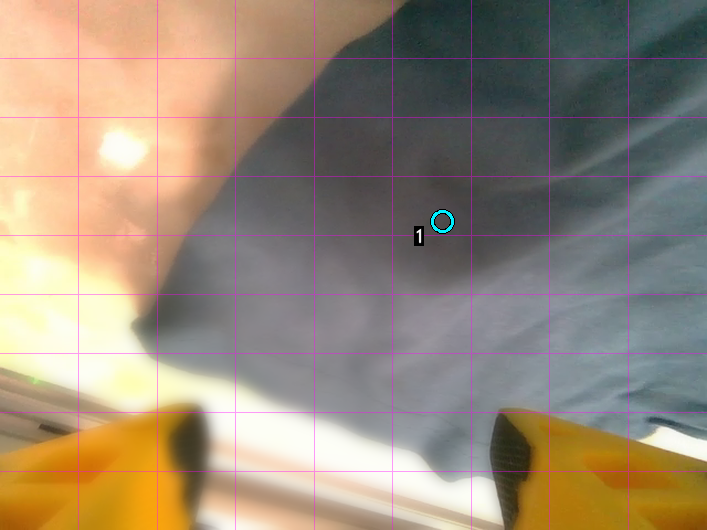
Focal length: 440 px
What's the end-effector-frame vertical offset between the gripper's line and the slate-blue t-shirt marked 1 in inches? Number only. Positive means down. -1.3
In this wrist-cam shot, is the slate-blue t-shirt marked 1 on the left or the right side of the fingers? right
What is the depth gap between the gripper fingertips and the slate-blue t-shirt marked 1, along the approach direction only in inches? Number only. 1.5
